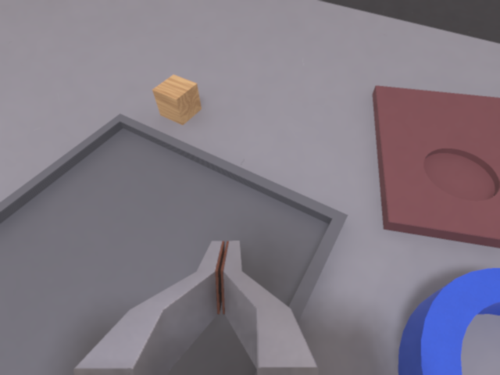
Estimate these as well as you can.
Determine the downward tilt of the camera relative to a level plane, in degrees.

52

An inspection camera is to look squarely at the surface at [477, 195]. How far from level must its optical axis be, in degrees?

90

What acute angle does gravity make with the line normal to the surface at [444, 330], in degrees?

0

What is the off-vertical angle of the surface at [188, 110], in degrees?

0

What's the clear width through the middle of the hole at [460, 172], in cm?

5

